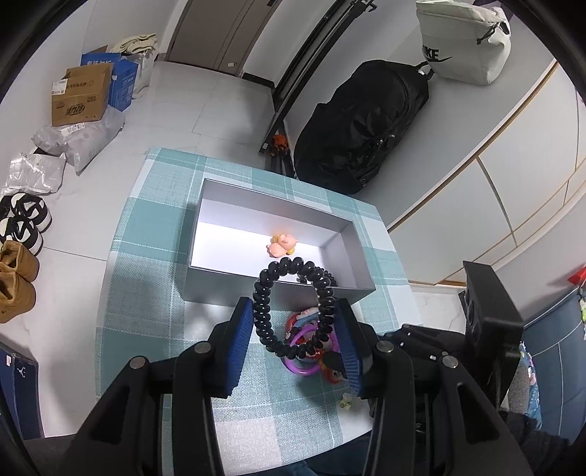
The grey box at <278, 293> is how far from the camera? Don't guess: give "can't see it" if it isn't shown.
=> 7.3 in
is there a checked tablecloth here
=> yes
